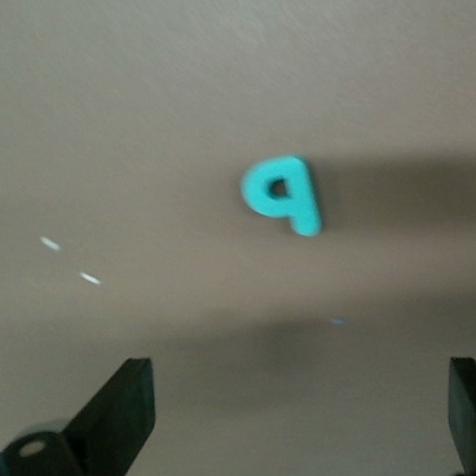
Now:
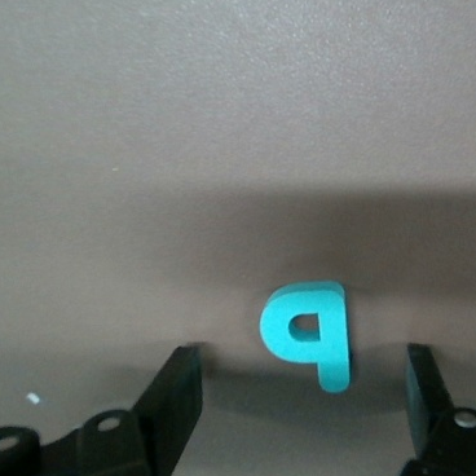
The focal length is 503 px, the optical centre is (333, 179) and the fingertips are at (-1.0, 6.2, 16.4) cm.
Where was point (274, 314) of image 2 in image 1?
[253, 182]
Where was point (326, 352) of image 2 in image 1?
[298, 207]
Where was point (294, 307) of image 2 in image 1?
[268, 174]
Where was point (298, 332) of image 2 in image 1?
[274, 193]
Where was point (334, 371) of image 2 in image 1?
[306, 221]
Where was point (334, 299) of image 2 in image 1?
[299, 166]
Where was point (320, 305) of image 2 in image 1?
[288, 172]
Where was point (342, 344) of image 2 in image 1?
[310, 199]
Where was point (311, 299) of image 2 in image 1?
[280, 168]
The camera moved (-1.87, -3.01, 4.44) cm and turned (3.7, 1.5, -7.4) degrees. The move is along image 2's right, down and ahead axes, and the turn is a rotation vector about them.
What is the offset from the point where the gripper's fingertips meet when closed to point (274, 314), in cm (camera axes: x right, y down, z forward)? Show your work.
In image 1: (253, 182)
Lens distortion: small
Corrected for the turn = (253, 182) rotated by (-3.7, -1.5, 7.4) degrees = (237, 203)
Disparity in y = 203 − 314 = -111 px
Pixels from centre = 203 − 179 = 24 px
Depth = (focal length × move down − pixels from centre × move ahead) ÷ disparity = (503 × (-3.01) − 24 × 4.44) ÷ (-111) = (-1514.03 − 106.56) ÷ (-111) = -1620.59 ÷ (-111) = 14.6 cm
Right of the camera = (x − centre x) × depth ÷ focal length = (274 − 333) × 14.6 ÷ 503 = -1.7 cm
Down from the camera = (y − centre y) × depth ÷ focal length = (314 − 179) × 14.6 ÷ 503 = 3.9 cm
From the fingertips = (right, down, depth) − fingertips = (-1.7, 3.9, 14.6) − (-1.0, 6.2, 16.4) = (-0.7, -2.3, -1.8) cm
Between the fingers? no
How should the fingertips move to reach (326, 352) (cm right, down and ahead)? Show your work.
In image 1: (298, 207)
Lens distortion: small
Corrected for the turn = (298, 207) rotated by (-3.7, -1.5, 7.4) degrees = (279, 234)
Disparity in y = 234 − 352 = -118 px
Pixels from centre = 234 − 179 = 55 px
Depth = (focal length × move down − pixels from centre × move ahead) ÷ disparity = (503 × (-3.01) − 55 × 4.44) ÷ (-118) = (-1514.03 − 244.2) ÷ (-118) = -1758.23 ÷ (-118) = 14.9 cm
Right of the camera = (x − centre x) × depth ÷ focal length = (326 − 333) × 14.9 ÷ 503 = -0.2 cm
Down from the camera = (y − centre y) × depth ÷ focal length = (352 − 179) × 14.9 ÷ 503 = 5.1 cm
From the fingertips = (right, down, depth) − fingertips = (-0.2, 5.1, 14.9) − (-1.0, 6.2, 16.4) = (0.8, -1.1, -1.5) cm
Between the fingers? maybe
